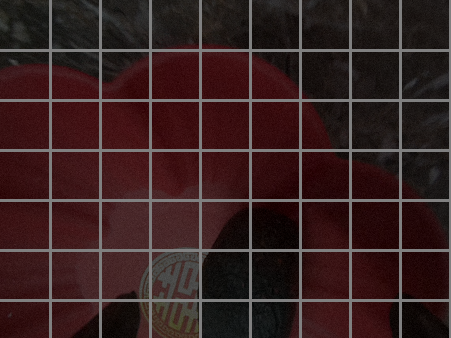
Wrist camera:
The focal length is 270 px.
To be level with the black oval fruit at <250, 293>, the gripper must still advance 1 centimeter.
